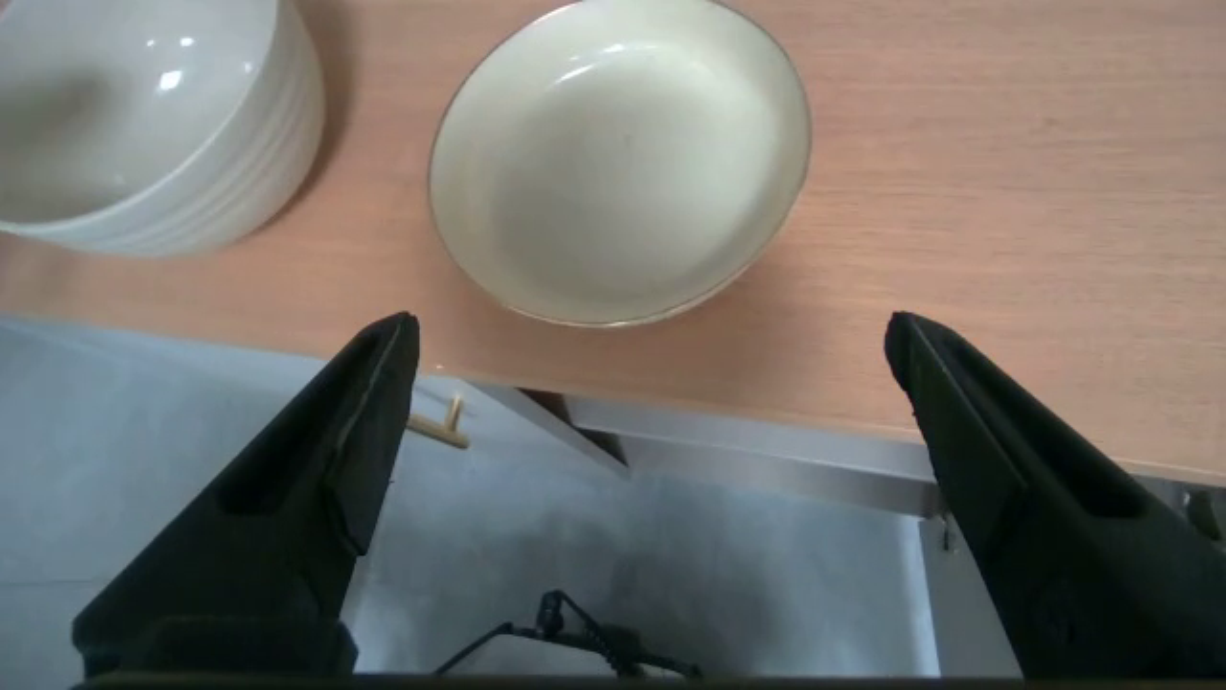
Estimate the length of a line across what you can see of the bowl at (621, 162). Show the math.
Physical size ≈ 14.6 cm
Edges: (431, 162), (807, 162)
Size in the image = 807 - 431 = 376 px
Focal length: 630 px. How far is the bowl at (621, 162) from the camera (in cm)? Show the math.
Depth = focal length * physical size / size in the image = 630 * 14.6 / 376 = 24.5 cm
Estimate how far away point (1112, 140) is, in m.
0.211
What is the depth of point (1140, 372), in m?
0.186
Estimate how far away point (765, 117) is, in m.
0.240
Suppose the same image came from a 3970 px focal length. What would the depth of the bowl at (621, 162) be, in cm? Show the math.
Depth = focal length * physical size / size in the image = 3970 * 14.6 / 376 = 154.2 cm
